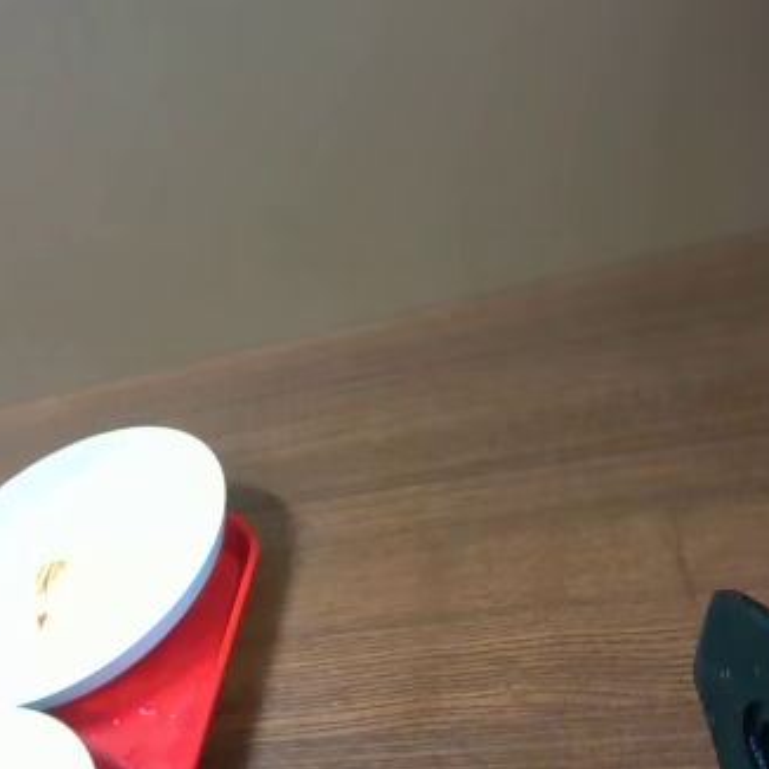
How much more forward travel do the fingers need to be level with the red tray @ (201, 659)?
18.6 cm.

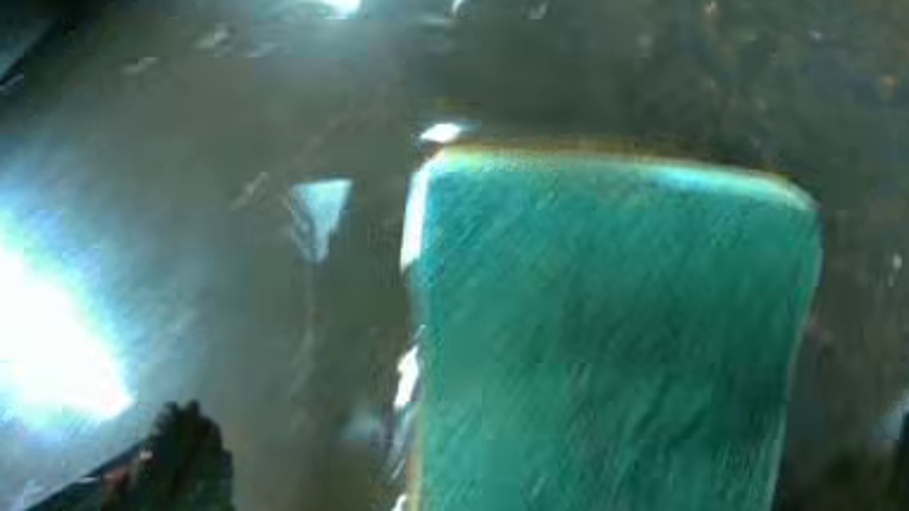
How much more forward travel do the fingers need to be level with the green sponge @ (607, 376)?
1.2 cm.

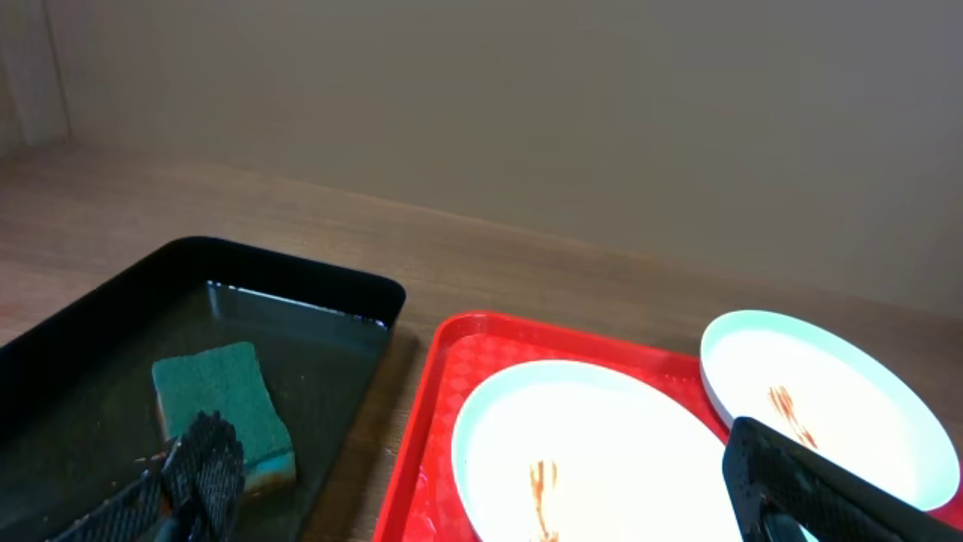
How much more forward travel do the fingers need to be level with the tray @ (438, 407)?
18.5 cm.

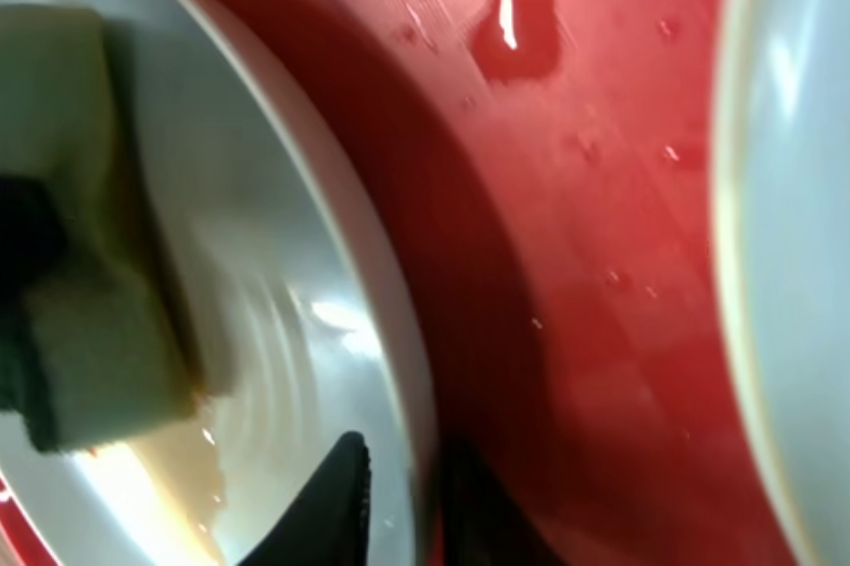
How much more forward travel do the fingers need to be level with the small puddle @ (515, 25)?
0.5 cm.

